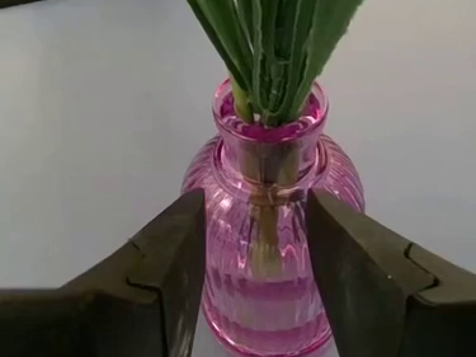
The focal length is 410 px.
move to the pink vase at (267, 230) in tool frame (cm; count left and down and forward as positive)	-0.3, +0.9, +0.3
